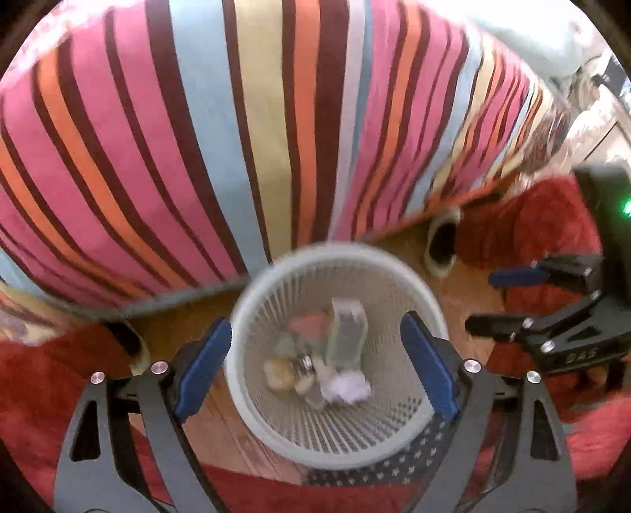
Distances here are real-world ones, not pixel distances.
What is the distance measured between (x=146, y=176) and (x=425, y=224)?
0.622 meters

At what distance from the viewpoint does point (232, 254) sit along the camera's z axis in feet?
0.877

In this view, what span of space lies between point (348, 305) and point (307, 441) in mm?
177

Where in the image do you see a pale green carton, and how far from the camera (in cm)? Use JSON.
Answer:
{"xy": [347, 336], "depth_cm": 30.5}

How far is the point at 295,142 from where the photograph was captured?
17.8 centimetres

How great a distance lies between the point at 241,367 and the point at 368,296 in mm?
195

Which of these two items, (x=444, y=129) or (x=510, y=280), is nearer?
(x=510, y=280)

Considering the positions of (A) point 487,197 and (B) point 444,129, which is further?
(A) point 487,197

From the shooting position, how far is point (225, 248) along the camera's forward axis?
25.2 centimetres

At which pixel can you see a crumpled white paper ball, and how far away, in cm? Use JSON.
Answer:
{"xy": [347, 389], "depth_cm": 30.6}

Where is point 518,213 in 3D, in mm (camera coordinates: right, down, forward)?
(283, -61, 246)

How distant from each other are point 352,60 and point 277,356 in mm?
365

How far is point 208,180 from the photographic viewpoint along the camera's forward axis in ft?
0.558

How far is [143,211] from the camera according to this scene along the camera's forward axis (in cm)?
15.7

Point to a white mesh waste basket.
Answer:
(394, 442)

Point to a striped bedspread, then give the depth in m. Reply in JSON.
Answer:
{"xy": [245, 130], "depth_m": 0.151}

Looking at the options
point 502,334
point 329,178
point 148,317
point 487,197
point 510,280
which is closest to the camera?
point 502,334

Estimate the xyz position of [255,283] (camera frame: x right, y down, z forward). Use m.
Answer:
(-0.059, 0.026, 0.235)

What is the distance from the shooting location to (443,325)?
0.250 m

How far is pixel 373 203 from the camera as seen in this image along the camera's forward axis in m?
0.313

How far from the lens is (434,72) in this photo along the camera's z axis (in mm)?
163
